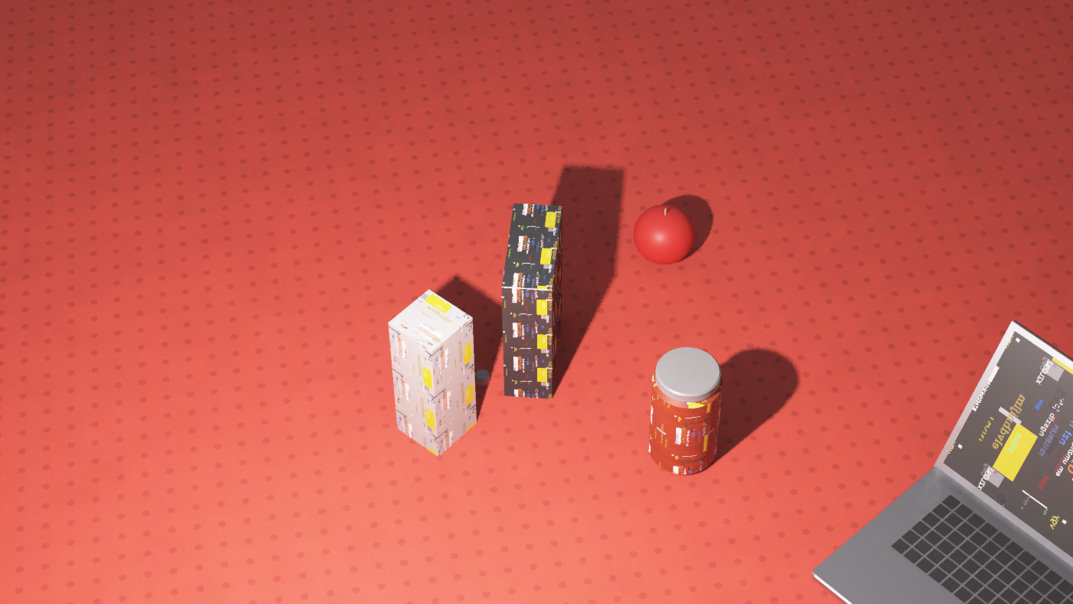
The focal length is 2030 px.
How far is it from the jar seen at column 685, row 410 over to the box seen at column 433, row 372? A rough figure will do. My estimate is 0.3 m.
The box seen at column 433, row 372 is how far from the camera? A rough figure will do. The camera is 2.4 m from the box seen at column 433, row 372.
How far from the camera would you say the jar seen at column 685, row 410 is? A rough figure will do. 2.4 m or so.
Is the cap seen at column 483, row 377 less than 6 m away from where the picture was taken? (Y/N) Y.
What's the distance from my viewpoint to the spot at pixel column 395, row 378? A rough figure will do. 2.5 m, roughly.
